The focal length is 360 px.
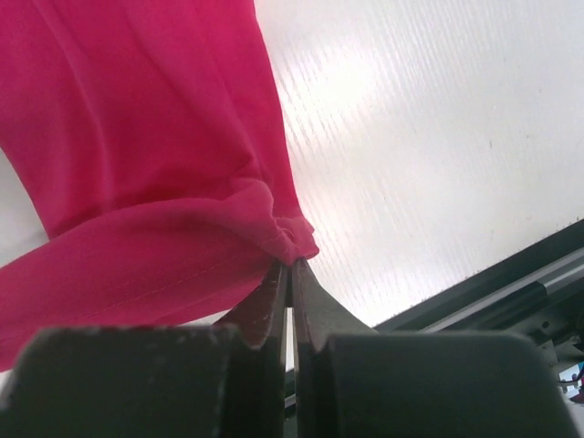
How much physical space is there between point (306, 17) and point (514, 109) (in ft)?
0.492

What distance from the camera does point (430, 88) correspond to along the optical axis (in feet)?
0.730

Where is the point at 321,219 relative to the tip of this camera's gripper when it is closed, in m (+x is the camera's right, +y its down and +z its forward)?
(0.020, -0.021, 0.086)

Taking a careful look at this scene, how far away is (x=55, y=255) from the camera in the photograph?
0.469ft

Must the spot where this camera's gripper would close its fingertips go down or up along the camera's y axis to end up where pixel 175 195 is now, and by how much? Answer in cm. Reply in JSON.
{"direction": "up", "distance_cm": 3.4}

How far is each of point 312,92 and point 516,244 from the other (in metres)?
0.189

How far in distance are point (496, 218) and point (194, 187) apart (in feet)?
0.693

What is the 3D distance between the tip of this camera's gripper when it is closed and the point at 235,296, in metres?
0.026

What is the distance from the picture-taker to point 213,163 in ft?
0.683

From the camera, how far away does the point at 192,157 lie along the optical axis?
20.6cm

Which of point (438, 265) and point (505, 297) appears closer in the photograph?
point (438, 265)

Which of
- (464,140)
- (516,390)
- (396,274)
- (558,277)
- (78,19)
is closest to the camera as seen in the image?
(516,390)

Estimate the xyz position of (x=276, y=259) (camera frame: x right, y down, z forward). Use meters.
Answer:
(-0.007, 0.014, 0.139)

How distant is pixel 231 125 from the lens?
0.653ft

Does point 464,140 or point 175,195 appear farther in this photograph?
point 464,140

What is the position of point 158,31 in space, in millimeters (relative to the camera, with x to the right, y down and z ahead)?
(-69, -99, 181)

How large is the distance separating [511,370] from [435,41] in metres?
0.232

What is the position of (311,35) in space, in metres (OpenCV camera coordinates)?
(0.011, -0.109, 0.204)

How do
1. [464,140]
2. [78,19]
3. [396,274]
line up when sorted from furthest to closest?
[396,274] > [464,140] > [78,19]

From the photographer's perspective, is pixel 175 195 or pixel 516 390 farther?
pixel 175 195

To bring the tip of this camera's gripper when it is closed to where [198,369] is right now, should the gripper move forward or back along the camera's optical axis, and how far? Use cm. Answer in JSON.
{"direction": "back", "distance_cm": 11.8}

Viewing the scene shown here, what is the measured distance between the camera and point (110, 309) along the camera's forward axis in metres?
0.151

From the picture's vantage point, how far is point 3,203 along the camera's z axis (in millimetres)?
203

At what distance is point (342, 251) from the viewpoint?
24.4 cm

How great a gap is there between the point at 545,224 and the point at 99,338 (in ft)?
1.017

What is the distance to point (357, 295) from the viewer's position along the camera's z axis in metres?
0.256

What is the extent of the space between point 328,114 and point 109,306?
157mm
